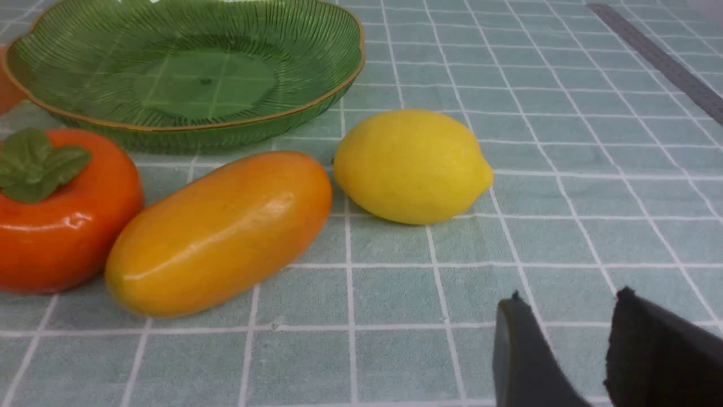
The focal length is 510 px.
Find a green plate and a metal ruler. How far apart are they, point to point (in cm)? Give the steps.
Green plate: pixel (179, 75), depth ≈ 40.9 cm
Metal ruler: pixel (684, 79), depth ≈ 45.8 cm
Gap in the image plane ≈ 43.1 cm
Depth gap = 45.8 - 40.9 = 4.9 cm
Total distance = √(gap in the image plane² + depth gap²) = √(43.1² + 4.9²) = 43.4 cm
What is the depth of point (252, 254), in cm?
22.9
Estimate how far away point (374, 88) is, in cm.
41.5
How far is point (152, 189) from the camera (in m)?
0.309
